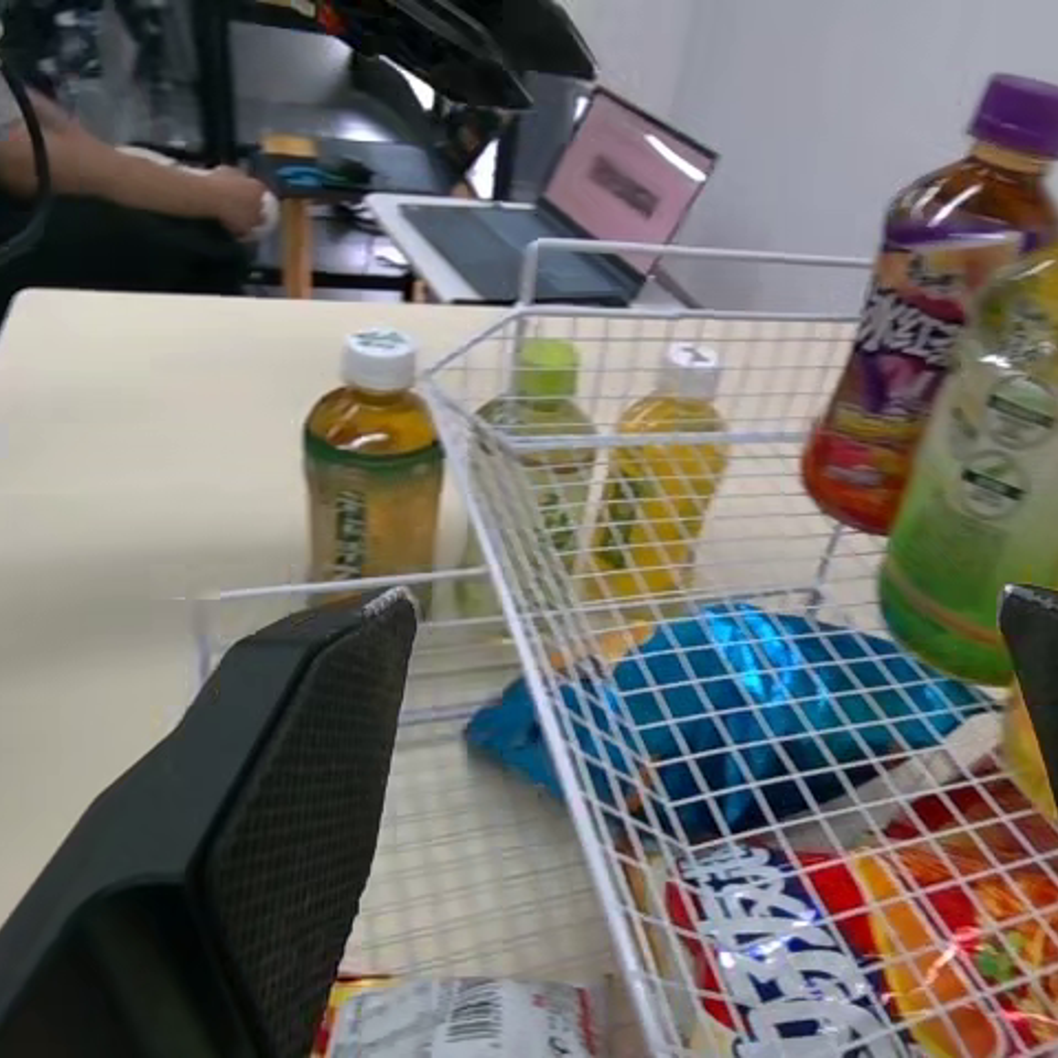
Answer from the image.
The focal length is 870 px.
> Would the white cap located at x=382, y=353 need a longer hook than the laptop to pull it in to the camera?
no
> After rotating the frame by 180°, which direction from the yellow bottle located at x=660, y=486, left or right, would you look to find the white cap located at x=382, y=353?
right
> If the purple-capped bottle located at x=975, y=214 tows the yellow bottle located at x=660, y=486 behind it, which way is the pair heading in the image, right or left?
right
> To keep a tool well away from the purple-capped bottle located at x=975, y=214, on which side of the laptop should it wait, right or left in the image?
left
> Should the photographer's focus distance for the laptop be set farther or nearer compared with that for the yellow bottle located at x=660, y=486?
farther
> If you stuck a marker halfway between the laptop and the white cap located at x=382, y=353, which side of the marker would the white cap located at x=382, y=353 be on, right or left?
left
